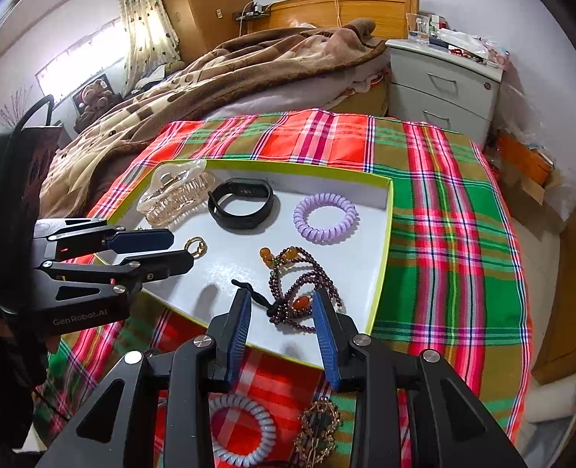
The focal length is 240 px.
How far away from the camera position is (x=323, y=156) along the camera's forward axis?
0.845ft

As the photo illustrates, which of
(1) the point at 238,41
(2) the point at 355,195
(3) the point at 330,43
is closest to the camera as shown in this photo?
(2) the point at 355,195

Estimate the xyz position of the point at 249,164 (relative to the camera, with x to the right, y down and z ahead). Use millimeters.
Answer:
(-38, -69, 225)

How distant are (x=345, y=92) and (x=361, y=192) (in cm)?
61.9

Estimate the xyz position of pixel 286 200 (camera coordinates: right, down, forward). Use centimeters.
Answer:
(-0.2, -3.2, 22.1)

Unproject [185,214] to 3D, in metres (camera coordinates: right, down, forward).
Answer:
(-0.110, -0.021, 0.235)

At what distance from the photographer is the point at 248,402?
0.393 feet

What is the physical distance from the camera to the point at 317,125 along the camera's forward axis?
11.36 inches

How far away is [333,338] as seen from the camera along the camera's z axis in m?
0.079

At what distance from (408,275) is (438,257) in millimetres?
32

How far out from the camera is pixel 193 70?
0.978m

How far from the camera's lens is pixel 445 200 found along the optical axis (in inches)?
7.55

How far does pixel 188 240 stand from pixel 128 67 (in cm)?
247.1

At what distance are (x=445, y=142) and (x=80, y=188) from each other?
889mm

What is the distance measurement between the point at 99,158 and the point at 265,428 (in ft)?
2.656

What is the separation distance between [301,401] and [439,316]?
11.0 centimetres

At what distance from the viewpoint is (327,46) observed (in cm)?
62.3

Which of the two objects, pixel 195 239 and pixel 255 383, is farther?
pixel 195 239

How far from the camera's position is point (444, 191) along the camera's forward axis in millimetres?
198

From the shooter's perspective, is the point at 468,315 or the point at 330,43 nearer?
the point at 468,315

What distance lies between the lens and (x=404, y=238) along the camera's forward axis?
0.178 meters

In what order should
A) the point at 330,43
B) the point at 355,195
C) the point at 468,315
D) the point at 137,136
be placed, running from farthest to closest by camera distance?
the point at 330,43, the point at 137,136, the point at 355,195, the point at 468,315

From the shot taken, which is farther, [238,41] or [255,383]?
[238,41]
